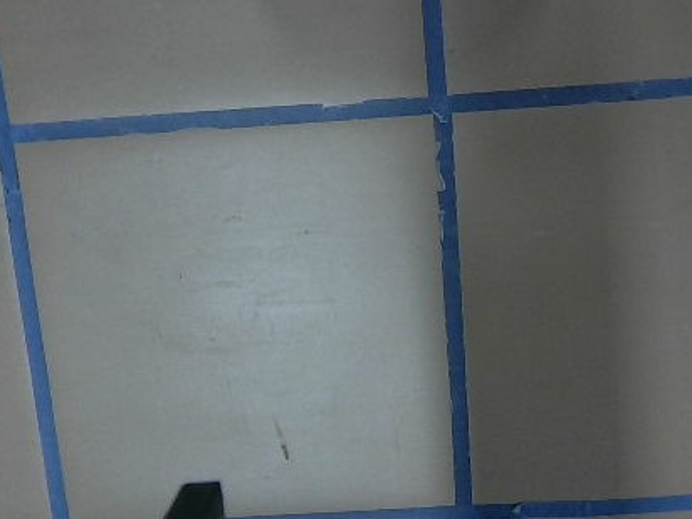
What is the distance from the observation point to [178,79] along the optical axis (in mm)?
419

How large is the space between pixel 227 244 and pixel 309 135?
7.7 centimetres

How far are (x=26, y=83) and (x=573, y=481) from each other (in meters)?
0.380

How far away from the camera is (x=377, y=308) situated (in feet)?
1.444

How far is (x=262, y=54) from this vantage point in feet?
1.353

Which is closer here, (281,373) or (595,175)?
(595,175)

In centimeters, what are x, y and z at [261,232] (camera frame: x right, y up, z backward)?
(-4.7, 1.5, -43.6)

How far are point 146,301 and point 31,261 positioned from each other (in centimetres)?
6.8

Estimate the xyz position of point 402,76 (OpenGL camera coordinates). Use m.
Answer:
(0.030, 0.097, -0.408)

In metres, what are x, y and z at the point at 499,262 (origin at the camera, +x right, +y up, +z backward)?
(0.085, -0.002, -0.427)

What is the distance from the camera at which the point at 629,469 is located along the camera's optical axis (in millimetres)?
450

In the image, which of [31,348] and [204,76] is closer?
[204,76]

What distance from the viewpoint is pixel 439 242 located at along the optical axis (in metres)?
0.428

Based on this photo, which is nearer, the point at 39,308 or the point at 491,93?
the point at 491,93

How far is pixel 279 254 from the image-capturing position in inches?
17.23

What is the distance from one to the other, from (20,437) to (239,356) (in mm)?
141

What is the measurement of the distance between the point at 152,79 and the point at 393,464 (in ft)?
0.842

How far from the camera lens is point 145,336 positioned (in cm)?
45.6

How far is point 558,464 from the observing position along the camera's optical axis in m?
0.453

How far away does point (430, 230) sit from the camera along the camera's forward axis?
1.399 ft

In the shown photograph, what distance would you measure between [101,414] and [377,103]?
24.2 cm
